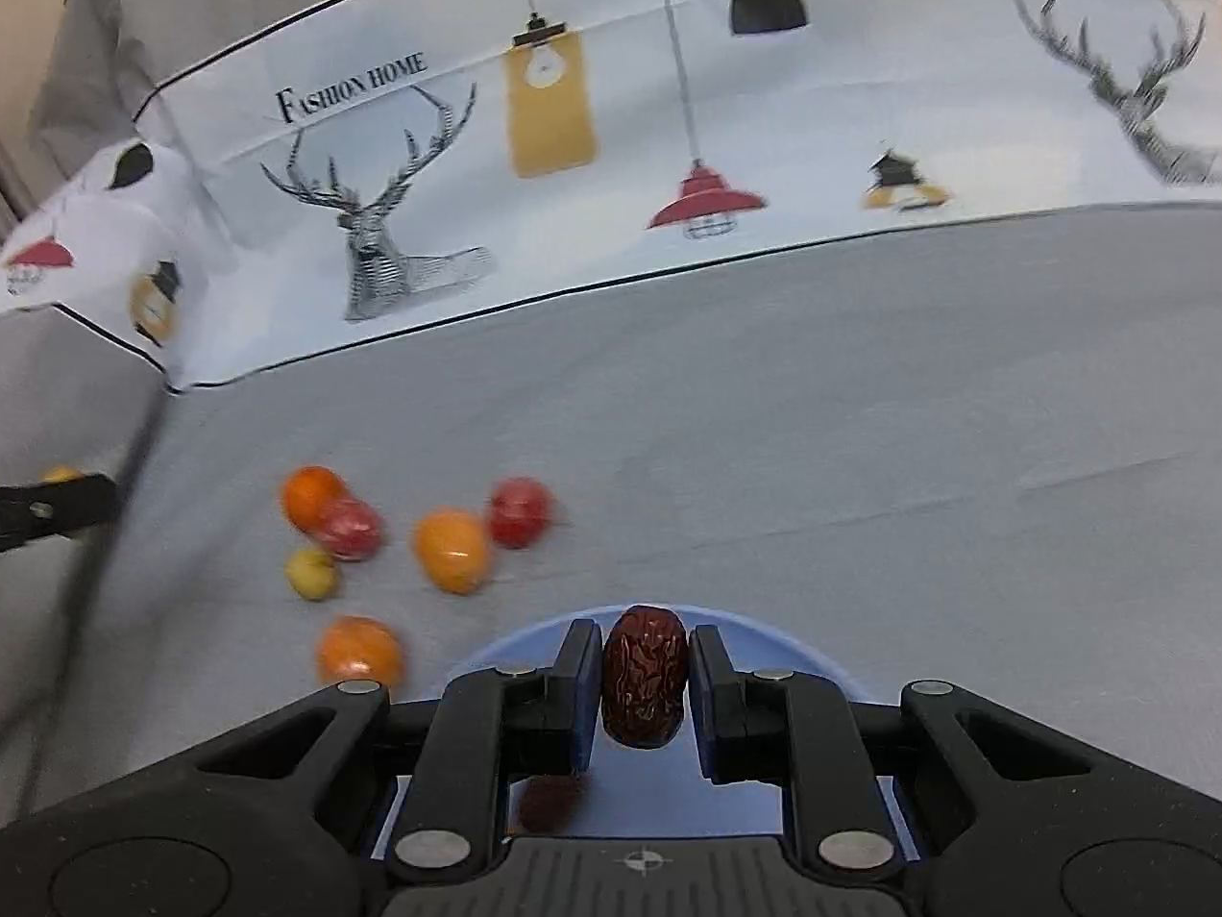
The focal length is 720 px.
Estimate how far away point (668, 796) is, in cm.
24.0
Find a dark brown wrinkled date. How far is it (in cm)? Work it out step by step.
Location: (644, 650)
Edges: (640, 747), (649, 607)
Span in the image = √((649 − 640)² + (747 − 607)²) = 140 px
True span ≈ 2.8 cm
Depth = focal length × true span / span in the image = 720 × 2.8 / 140 = 14.4 cm
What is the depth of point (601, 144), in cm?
48.0
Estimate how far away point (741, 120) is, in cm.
47.1
